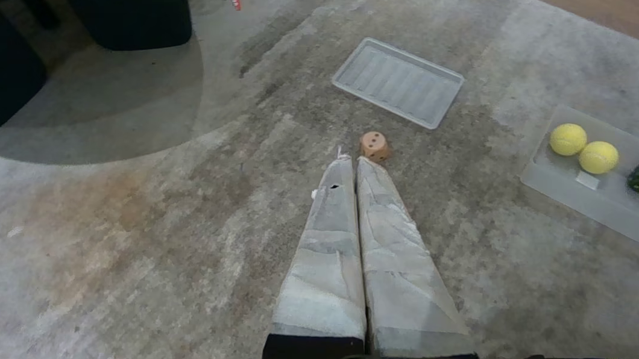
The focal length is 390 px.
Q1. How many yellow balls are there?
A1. Two

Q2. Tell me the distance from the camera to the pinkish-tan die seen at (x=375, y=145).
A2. Roughly 798 millimeters

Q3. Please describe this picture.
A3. A gripper with two pale, wrapped fingers reaches towards a small wooden die on a stained concrete floor, with plastic trays nearby.

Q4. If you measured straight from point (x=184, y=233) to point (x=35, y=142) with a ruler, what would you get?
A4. Roughly 433 millimeters

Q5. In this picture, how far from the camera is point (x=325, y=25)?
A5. Roughly 1054 millimeters

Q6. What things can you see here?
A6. A wooden die, two shallow plastic trays, yellow balls, a dark green object and dark containers on a concrete floor, with gripper fingers in front.

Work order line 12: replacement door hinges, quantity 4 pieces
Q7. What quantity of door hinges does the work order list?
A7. 4 pieces

